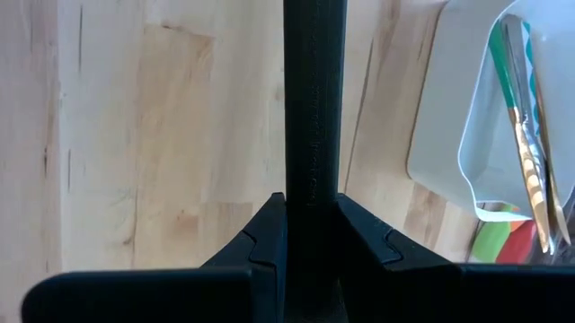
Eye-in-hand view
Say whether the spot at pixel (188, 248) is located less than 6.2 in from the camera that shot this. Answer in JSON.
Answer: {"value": false}
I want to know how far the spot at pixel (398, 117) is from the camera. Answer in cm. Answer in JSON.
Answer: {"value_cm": 28.1}
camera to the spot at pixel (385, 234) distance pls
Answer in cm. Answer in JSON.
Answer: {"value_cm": 7.3}
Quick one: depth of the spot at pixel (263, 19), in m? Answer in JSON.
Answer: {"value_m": 0.213}
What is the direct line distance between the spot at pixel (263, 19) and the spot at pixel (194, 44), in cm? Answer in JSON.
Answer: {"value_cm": 5.4}
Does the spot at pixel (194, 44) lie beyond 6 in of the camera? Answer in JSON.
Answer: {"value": true}
